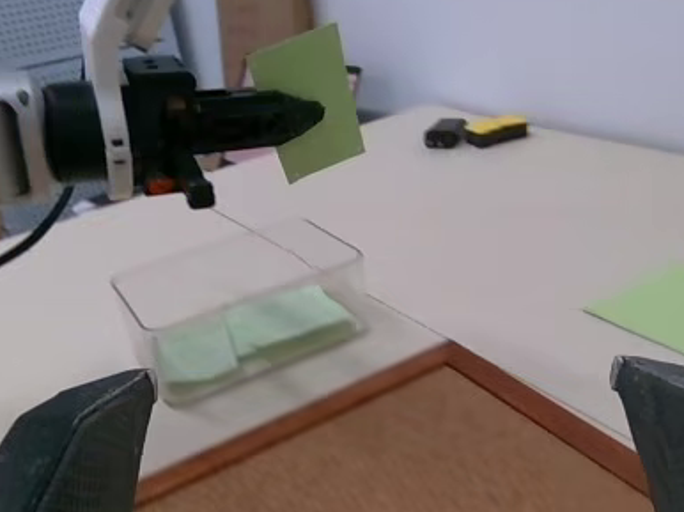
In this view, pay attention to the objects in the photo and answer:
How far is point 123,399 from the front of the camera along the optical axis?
8.5 centimetres

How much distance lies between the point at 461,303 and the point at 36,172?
0.296 metres

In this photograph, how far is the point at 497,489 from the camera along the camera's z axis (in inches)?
11.96

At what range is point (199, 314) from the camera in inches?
17.98

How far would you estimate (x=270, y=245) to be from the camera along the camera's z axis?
20.89 inches

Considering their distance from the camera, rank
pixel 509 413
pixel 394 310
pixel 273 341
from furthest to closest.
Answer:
1. pixel 394 310
2. pixel 273 341
3. pixel 509 413

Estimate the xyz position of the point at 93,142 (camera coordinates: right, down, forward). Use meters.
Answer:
(-0.107, -0.048, 0.301)

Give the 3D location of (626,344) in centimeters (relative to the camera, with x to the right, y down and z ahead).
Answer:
(17.0, 5.4, 42.1)

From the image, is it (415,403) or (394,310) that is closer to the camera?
(415,403)

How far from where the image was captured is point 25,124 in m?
0.290

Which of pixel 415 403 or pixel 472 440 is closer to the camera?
pixel 472 440

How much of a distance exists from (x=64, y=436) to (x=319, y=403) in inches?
12.37

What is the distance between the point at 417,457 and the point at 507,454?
42mm

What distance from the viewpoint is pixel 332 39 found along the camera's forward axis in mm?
346

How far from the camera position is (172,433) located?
384mm

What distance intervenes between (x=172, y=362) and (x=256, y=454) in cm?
11.4

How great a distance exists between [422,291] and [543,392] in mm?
147

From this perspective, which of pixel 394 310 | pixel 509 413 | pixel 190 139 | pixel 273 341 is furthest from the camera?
pixel 394 310

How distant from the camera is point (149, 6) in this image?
0.972 ft

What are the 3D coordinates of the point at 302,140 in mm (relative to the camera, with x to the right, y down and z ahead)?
(-21, -58, 365)

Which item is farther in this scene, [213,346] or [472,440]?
[213,346]

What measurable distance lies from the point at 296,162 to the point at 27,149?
0.133m

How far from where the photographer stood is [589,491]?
29.7 cm
